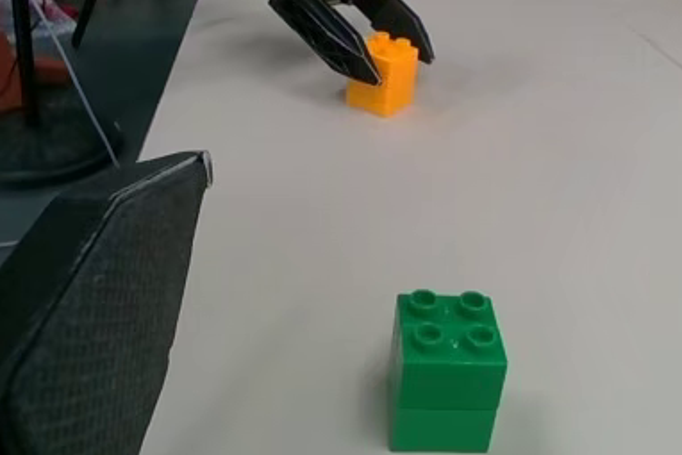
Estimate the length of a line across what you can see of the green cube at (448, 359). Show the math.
Real span ≈ 4.6 cm
Edge pixels: (447, 452), (450, 295)
Span in pixels = √((450 - 447)² + (452 - 295)²) = 157 px
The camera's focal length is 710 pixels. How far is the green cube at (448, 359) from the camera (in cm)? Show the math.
Depth = focal length · real span / span in pixels = 710 · 4.6 / 157 = 20.8 cm
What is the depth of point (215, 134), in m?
0.368
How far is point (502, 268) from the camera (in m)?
0.295
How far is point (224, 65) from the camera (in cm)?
45.1
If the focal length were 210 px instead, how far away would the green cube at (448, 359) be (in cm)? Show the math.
Depth = focal length · real span / span in pixels = 210 · 4.6 / 157 = 6.2 cm
